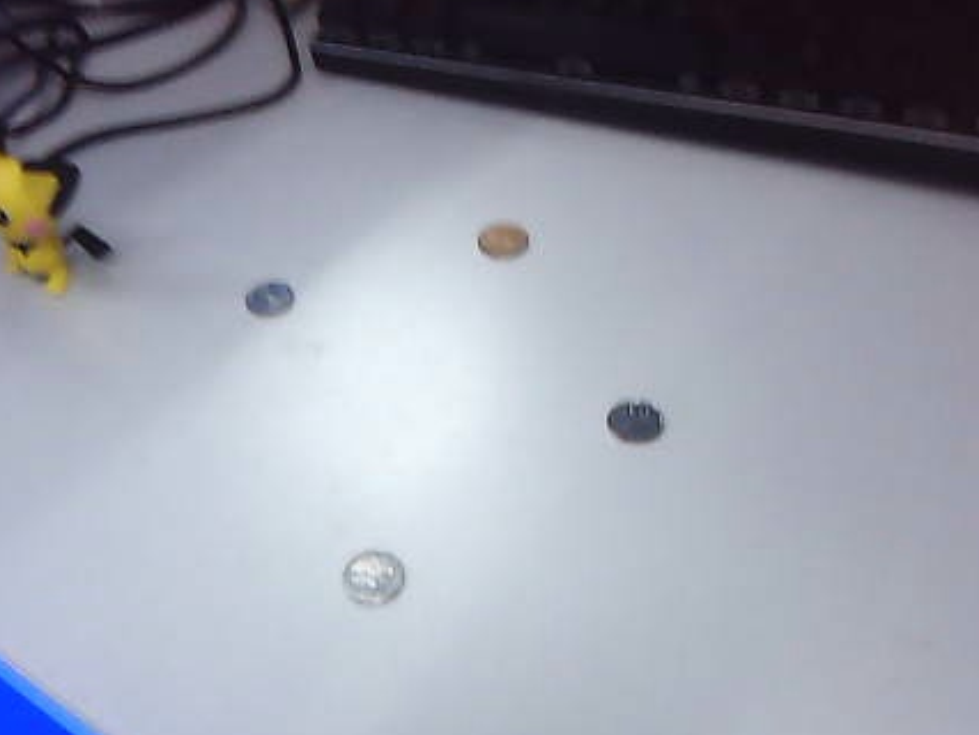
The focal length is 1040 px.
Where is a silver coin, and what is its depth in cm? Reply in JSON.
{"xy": [375, 573], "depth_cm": 31.8}
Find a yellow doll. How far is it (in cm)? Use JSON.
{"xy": [17, 196], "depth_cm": 38.7}
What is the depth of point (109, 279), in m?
0.419
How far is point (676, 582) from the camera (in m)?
0.308
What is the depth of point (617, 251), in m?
0.405
